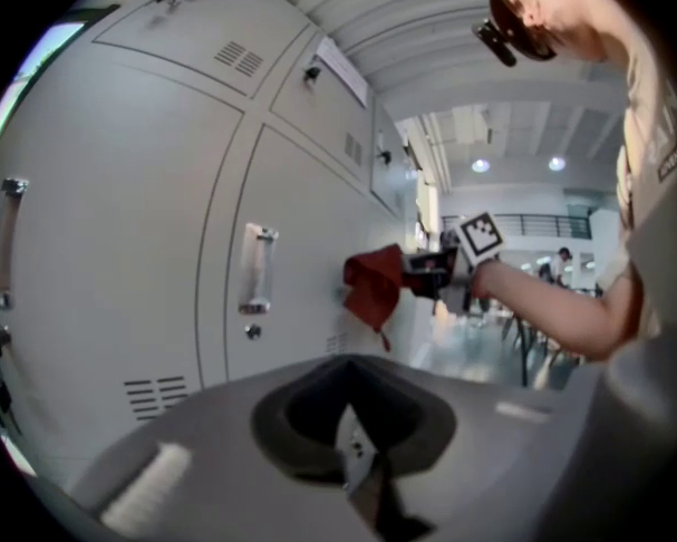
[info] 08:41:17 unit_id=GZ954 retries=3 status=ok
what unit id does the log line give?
GZ954
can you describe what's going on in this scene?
a person on the right is reaching out with a device that has a black-and-white square marker on it, and a dark red cloth is held up against a row of grey cabinets. behind them is a big bright room with ceiling lights, a railing and someone else in the distance.
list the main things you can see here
grey cabinets, metal handles, a reddish cloth, a person, a black-and-white marker, ceiling lights, a railing
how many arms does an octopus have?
an octopus has eight arms.
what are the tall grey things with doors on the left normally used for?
they're normally used for storing things safely behind closed doors.
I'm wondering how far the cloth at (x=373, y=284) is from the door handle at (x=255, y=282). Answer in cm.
16.4 centimetres
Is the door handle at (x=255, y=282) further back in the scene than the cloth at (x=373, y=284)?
Nope
